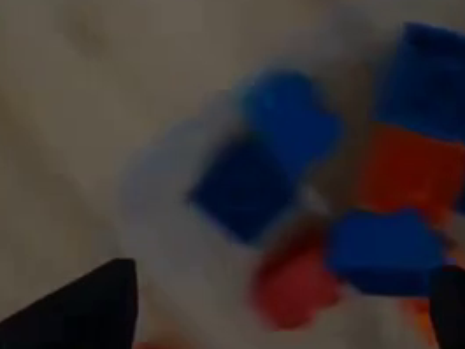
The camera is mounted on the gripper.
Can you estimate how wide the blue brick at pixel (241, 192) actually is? 3.3 centimeters.
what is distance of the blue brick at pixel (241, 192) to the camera 21.3 centimeters.
